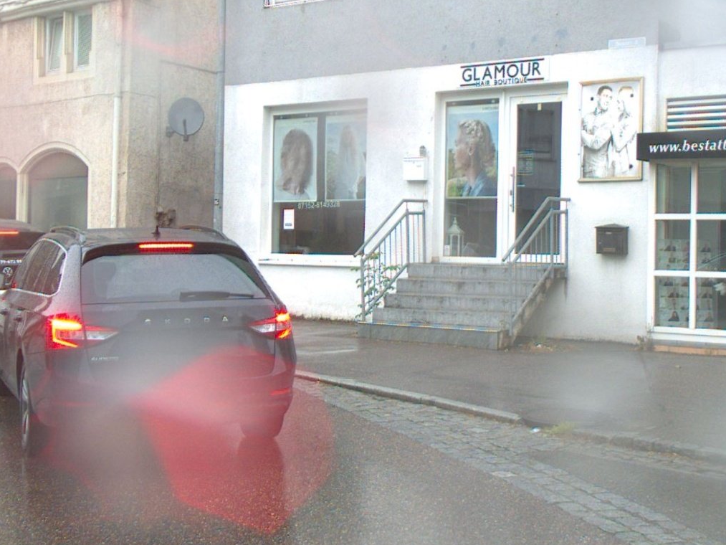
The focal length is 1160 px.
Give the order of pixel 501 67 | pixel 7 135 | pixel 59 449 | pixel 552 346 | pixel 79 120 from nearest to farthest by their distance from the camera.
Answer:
pixel 59 449 < pixel 552 346 < pixel 501 67 < pixel 79 120 < pixel 7 135

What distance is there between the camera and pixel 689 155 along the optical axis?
14281 mm

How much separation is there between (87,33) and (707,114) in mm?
12494

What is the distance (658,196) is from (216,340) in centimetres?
843

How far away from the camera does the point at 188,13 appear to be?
22.1m

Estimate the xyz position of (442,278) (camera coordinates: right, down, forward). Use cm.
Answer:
(109, 8, 1592)

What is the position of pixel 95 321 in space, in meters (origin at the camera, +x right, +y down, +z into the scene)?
(-1.64, 0.29, 7.14)

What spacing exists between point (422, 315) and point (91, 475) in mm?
8435

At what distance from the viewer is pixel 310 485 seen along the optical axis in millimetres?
7232

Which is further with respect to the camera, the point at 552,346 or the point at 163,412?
the point at 552,346

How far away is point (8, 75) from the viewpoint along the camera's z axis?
2329 centimetres

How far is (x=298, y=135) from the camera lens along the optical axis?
18.5 metres

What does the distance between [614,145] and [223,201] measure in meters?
6.80

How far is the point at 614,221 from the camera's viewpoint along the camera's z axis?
49.2 ft

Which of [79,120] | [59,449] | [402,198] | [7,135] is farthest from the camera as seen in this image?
[7,135]

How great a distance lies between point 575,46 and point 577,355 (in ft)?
12.8

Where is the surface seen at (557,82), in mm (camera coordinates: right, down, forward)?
(2638, -2450, 15599)

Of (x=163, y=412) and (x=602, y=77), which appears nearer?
(x=163, y=412)

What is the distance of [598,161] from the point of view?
15.1m

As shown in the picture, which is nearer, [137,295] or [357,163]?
[137,295]

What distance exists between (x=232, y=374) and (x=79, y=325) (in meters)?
0.99

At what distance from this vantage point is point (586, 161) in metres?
15.2

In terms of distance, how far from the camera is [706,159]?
13.9 m
